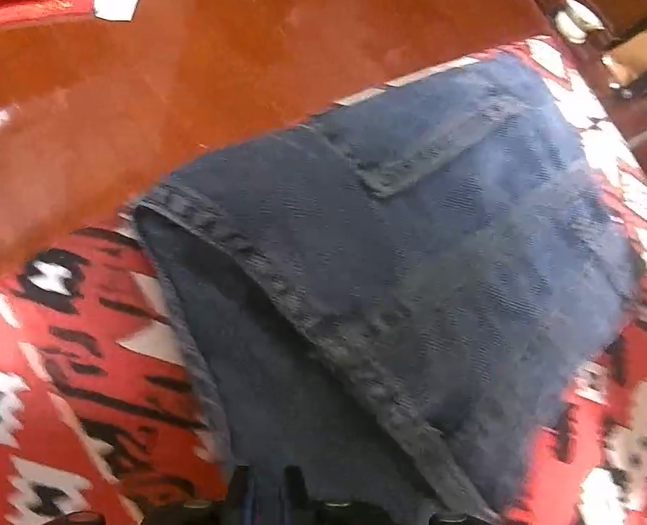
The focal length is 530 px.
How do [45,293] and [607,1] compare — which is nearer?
[45,293]

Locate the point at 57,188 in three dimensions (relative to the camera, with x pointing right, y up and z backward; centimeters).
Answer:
(-39.7, 12.6, -72.1)

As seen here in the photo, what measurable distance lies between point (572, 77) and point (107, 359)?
411 mm

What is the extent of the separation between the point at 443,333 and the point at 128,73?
0.816m

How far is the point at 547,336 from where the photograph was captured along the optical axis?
0.227 meters

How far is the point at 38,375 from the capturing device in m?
0.177

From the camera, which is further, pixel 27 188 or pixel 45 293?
pixel 27 188

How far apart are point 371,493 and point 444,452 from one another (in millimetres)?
33

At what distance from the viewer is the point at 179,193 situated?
0.191m

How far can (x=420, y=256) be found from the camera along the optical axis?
0.211 metres

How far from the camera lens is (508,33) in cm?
128.3

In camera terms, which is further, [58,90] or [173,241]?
[58,90]

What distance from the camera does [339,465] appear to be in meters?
0.189

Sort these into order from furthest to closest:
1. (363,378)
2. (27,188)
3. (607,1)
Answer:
1. (607,1)
2. (27,188)
3. (363,378)

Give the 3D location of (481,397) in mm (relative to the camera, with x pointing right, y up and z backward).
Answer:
(65, -52, -199)

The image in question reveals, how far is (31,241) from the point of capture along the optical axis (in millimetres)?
682

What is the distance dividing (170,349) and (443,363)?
0.355ft

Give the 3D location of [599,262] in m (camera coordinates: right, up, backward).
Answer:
(0.151, 0.006, -0.259)

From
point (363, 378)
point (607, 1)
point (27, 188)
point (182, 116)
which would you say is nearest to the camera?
point (363, 378)

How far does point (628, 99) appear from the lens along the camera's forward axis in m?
1.385

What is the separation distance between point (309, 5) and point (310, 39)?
10.7 cm

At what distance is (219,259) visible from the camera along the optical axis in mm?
194
